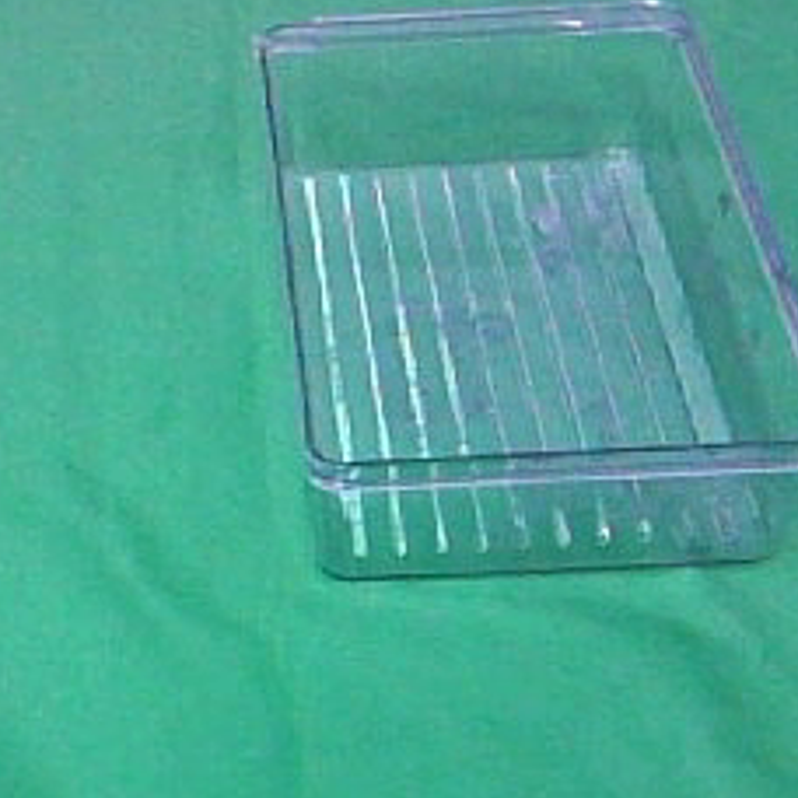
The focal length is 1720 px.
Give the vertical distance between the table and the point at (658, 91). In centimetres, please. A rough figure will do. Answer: 3 cm
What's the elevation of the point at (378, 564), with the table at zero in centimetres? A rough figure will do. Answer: 0 cm
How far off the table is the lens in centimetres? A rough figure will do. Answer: 36 cm
